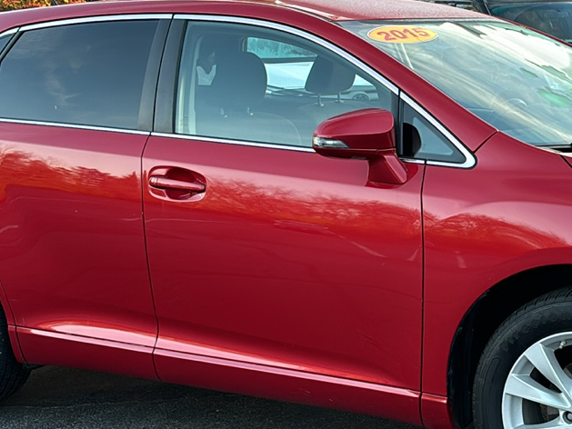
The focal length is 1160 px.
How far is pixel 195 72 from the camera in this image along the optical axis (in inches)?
169

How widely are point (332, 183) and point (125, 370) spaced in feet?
4.07

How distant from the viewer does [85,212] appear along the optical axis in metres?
4.37

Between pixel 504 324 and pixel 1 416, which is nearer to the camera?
pixel 504 324

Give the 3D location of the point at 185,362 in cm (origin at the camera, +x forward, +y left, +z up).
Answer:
(422, 36, -54)

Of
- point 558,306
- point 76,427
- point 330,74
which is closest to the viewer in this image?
point 558,306

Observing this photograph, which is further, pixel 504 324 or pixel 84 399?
pixel 84 399

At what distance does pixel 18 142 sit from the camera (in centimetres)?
464

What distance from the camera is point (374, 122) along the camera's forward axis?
3.59 metres

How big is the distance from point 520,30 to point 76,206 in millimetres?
1975

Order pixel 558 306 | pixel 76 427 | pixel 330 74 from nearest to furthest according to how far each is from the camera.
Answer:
pixel 558 306
pixel 330 74
pixel 76 427

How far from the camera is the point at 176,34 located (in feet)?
14.3

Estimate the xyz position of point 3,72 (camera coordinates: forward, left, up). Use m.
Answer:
(4.88, 1.14, 0.57)

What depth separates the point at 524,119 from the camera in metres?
3.82

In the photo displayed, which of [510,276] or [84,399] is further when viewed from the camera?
[84,399]

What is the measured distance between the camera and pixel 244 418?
4721 mm

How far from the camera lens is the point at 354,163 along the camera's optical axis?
3.74 m

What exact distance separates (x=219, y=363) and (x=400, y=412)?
74cm

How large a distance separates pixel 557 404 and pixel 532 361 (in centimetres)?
15

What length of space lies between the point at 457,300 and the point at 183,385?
1.89m

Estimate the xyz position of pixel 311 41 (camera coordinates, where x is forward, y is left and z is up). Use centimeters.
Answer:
(405, -9, 60)

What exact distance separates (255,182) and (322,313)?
0.50 meters

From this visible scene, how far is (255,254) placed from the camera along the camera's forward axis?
393cm
